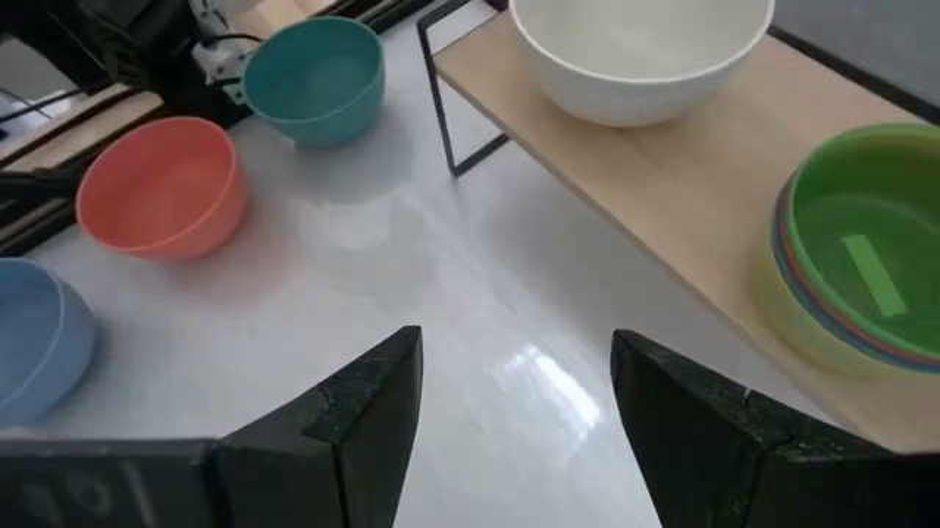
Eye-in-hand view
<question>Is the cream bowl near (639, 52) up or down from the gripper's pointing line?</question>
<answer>up</answer>
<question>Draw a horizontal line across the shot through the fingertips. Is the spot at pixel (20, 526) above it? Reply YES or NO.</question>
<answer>NO</answer>
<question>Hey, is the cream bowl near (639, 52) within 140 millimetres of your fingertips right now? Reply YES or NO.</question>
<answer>NO</answer>
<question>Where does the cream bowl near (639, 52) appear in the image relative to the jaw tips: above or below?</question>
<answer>above</answer>
